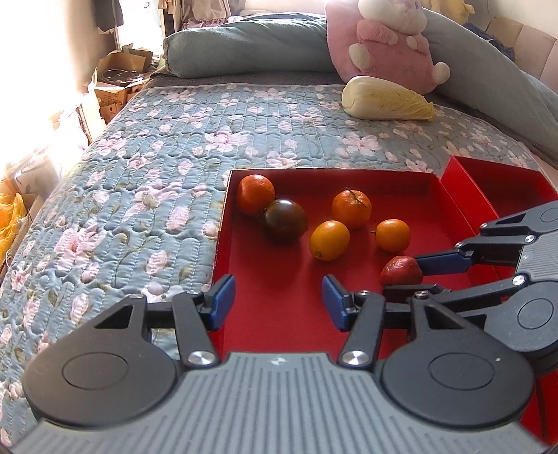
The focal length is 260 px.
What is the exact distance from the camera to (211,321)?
9.8 cm

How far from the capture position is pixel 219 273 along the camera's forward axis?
0.625 feet

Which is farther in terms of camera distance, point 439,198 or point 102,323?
point 439,198

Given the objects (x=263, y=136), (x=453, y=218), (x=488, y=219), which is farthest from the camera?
(x=263, y=136)

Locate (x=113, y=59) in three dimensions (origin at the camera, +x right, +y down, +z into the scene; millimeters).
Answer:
(-1221, -1173, 1352)

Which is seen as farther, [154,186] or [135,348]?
[154,186]

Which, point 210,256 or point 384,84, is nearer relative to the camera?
point 210,256

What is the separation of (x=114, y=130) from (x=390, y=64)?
1.980 ft

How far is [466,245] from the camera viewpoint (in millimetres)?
154

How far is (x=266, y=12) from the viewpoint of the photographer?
5.413ft

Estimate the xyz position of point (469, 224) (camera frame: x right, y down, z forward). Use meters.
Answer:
(0.193, 0.005, 0.214)

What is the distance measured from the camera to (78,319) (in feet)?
0.53

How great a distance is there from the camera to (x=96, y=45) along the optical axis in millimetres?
1224

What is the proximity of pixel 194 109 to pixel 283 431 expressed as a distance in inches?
19.92

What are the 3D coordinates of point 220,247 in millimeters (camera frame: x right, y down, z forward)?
(-46, 22, 199)

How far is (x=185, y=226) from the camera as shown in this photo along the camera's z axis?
25.0 centimetres

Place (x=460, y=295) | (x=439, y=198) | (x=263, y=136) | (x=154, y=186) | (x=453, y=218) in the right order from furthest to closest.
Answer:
(x=263, y=136)
(x=154, y=186)
(x=439, y=198)
(x=453, y=218)
(x=460, y=295)

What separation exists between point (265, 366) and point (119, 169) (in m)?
0.35

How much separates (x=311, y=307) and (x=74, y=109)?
4.889 ft

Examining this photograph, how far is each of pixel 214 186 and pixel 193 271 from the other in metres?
0.12

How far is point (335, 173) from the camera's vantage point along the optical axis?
270mm

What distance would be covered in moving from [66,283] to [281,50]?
0.68 meters

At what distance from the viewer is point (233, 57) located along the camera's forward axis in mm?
574
